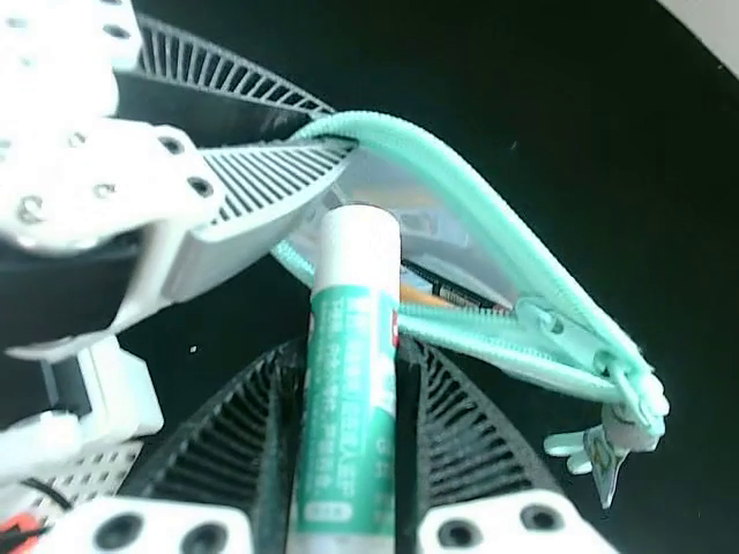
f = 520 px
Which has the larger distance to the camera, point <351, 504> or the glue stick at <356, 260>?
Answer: The glue stick at <356, 260>
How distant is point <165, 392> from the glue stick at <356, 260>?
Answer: 10 inches
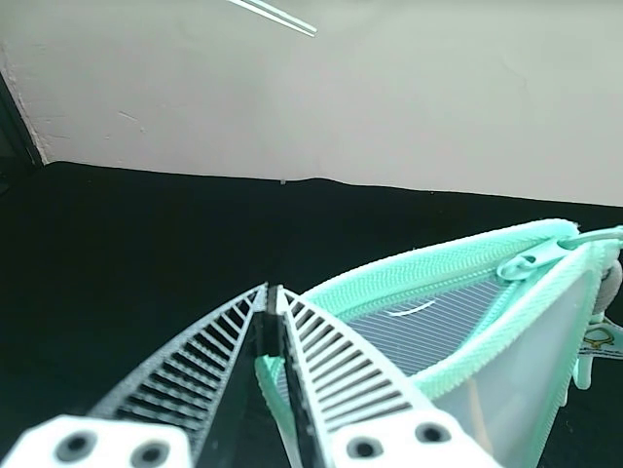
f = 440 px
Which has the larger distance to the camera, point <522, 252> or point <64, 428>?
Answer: Point <522, 252>
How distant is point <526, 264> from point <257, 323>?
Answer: 5 inches
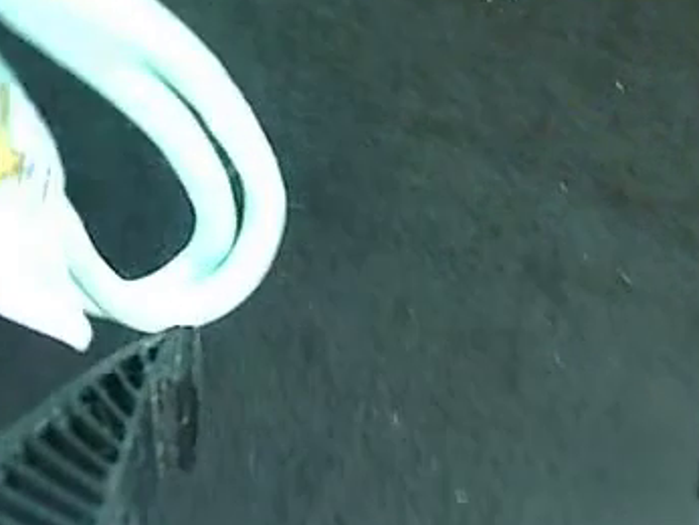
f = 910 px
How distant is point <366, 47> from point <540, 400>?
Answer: 4 inches
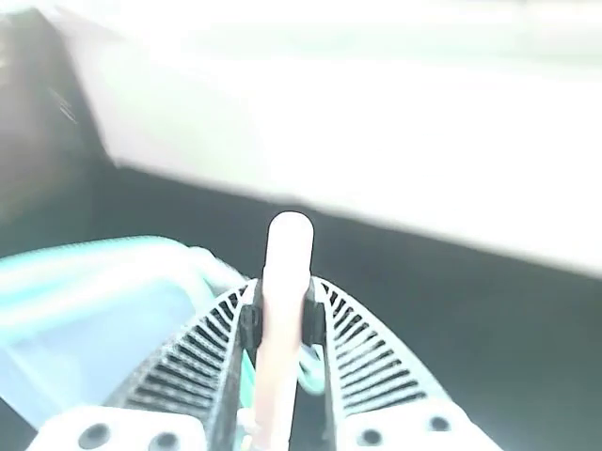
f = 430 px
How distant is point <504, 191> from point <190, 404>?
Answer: 17 inches
